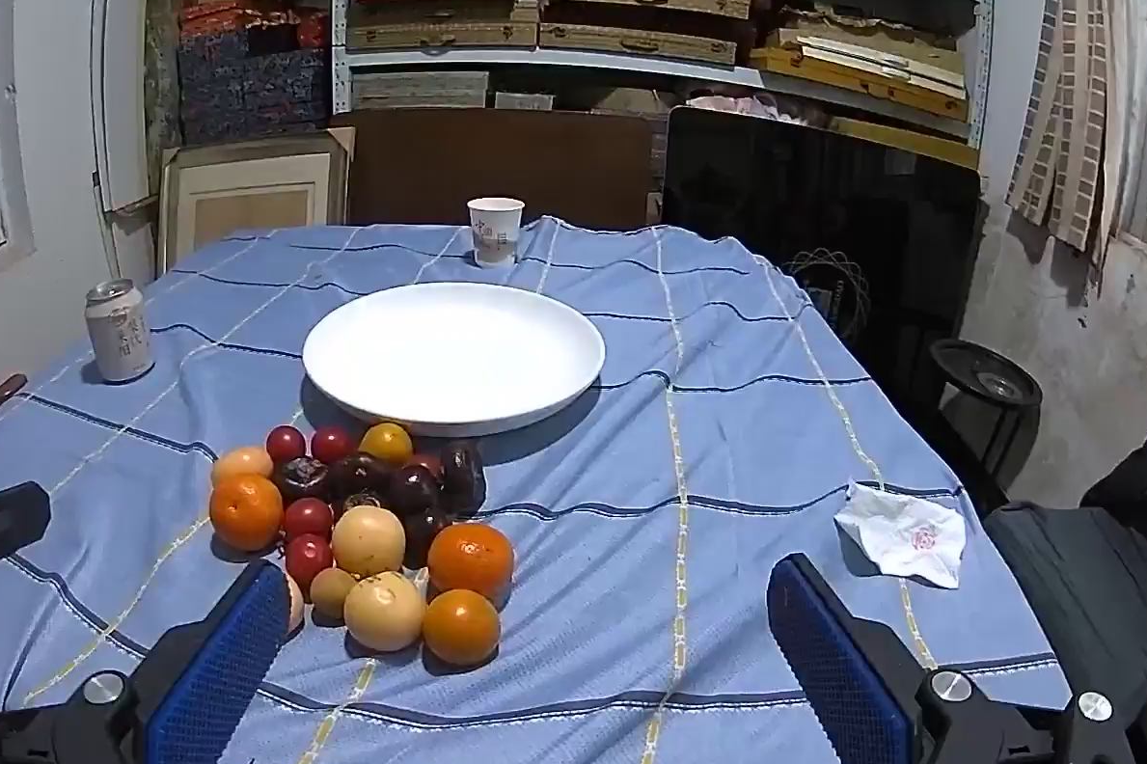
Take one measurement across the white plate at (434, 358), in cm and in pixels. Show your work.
Actual size ≈ 25.5 cm
Edge pixels: (303, 359), (604, 359)
Size in pixels = 604 - 303 = 301 px
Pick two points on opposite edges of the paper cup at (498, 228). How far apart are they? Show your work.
Actual size ≈ 8.9 cm
Edge pixels: (495, 197), (503, 263)
Size in pixels = sqrt((503 - 495)^2 + (263 - 197)^2) = 66 px
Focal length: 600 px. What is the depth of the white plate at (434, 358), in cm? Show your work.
Distance from the camera = focal length * actual size / size in pixels = 600 * 25.5 / 301 = 50.8 cm
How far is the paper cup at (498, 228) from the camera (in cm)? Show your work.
Distance from the camera = focal length * actual size / size in pixels = 600 * 8.9 / 66 = 80.9 cm
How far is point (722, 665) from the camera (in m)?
0.267
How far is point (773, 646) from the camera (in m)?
0.279
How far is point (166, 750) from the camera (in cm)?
5.9
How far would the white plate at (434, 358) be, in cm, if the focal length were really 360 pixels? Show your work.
Distance from the camera = focal length * actual size / size in pixels = 360 * 25.5 / 301 = 30.5 cm
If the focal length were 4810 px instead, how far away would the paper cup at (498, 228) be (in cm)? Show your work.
Distance from the camera = focal length * actual size / size in pixels = 4810 * 8.9 / 66 = 648.6 cm
